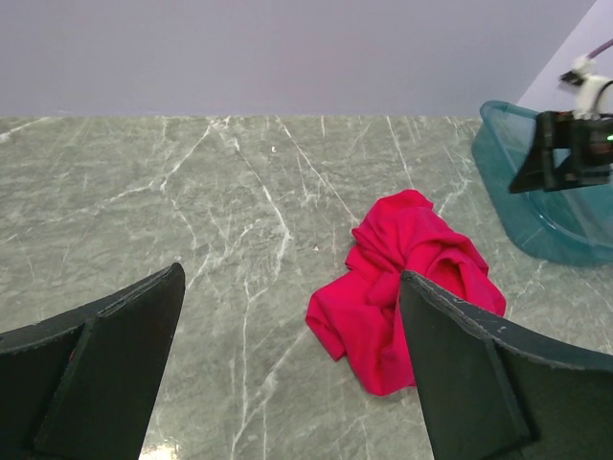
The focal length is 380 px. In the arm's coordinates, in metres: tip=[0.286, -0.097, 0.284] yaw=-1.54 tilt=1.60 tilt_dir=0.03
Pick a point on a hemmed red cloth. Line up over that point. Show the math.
Hemmed red cloth: at (354, 318)
Where the gripper would land: (227, 435)
Gap right in the picture ≈ 0.118 m
Gap up in the picture ≈ 0.113 m
Picture right, in the arm's axes = (cos(yaw), sin(yaw)) = (cos(-1.54), sin(-1.54)) = (0.031, -1.000)
Picture up, in the arm's axes = (-sin(yaw), cos(yaw)) = (1.000, 0.031)
Move = gap right × picture right + gap up × picture up = 0.118 × (0.031, -1.000) + 0.113 × (1.000, 0.031) = (0.117, -0.114) m
New position = tip + move = (0.286, -0.097) + (0.117, -0.114) = (0.403, -0.211) m
Distance to move = √(0.117² + (-0.114)²) = 0.163 m
Lined up to begin with (within 0.02 m)? 0.163 ≥ 0.02, so no
